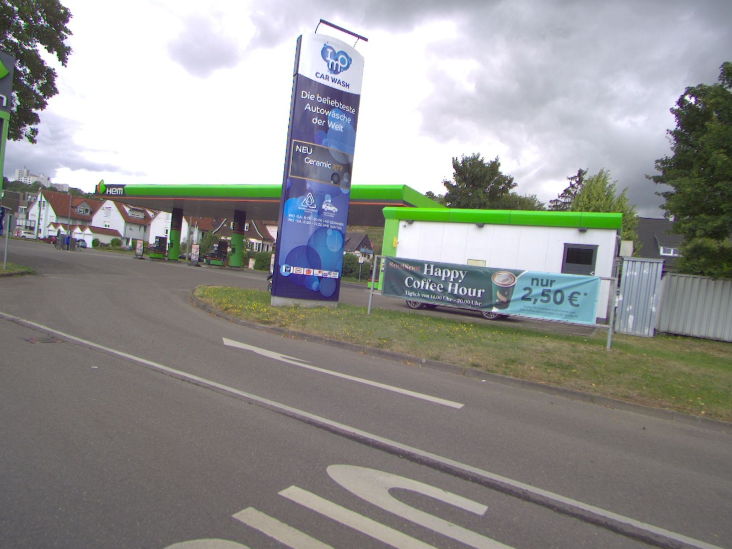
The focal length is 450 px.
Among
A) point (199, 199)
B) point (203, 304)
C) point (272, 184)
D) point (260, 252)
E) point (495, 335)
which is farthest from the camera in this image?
point (260, 252)

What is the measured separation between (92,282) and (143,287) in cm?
181

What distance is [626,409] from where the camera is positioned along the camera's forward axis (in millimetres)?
6870

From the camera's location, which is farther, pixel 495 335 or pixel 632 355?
pixel 495 335

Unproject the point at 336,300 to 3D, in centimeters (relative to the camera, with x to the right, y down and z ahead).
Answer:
(-90, 76, 1346)

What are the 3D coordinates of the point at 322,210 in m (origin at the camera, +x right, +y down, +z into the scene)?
(-1.27, -1.77, 12.93)

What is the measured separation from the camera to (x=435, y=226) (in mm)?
22140

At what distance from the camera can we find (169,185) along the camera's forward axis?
3231cm

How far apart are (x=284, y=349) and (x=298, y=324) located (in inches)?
81.2

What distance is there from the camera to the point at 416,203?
79.7 ft

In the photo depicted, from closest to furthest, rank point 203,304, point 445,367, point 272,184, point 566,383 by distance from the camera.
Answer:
point 566,383, point 445,367, point 203,304, point 272,184

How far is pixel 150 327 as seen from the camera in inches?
361

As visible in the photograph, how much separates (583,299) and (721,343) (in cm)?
633

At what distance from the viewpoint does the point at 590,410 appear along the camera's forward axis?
263 inches

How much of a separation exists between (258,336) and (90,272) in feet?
43.4

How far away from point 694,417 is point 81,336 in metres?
9.65

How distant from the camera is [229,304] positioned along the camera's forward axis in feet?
40.7

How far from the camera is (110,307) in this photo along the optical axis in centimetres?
1099

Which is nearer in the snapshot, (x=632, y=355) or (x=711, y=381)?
(x=711, y=381)

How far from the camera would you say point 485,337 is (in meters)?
9.92

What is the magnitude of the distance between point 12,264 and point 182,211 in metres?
20.5

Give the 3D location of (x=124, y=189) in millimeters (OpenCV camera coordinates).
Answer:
(-18659, -6317, 34253)

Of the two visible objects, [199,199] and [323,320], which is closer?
[323,320]
